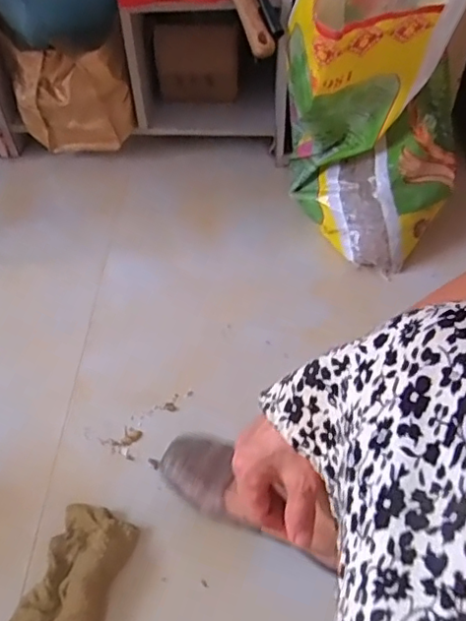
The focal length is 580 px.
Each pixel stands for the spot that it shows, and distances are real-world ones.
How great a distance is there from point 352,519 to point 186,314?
0.659 metres

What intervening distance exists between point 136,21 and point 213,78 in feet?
0.609

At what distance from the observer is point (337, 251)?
3.096 ft

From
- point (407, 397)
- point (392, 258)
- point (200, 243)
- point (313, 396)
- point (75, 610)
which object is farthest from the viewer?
point (200, 243)

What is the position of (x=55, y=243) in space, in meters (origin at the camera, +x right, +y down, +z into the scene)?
(-0.291, -0.111, 0.950)

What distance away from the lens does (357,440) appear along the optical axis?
26.4cm

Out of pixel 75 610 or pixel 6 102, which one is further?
pixel 6 102

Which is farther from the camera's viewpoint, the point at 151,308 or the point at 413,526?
the point at 151,308

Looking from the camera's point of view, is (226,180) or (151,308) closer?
(151,308)

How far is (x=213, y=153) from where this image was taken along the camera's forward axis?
1.081 m

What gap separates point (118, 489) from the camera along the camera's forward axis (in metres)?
0.704

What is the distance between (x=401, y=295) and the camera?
871mm

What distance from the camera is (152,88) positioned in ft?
3.443

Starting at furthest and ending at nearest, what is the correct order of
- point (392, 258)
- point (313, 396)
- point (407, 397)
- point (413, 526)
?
point (392, 258) → point (313, 396) → point (407, 397) → point (413, 526)

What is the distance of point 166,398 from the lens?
2.593 ft

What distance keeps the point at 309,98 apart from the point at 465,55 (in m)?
0.242

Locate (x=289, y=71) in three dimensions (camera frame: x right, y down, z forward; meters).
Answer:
(0.088, -0.374, 0.893)

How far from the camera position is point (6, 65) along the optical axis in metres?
1.011

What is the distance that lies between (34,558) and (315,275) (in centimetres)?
56.6

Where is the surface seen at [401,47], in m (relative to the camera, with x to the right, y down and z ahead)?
(0.217, -0.339, 0.735)

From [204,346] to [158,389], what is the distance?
96 millimetres

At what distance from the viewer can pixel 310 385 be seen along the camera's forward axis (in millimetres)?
320

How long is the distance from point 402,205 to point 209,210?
1.120 feet
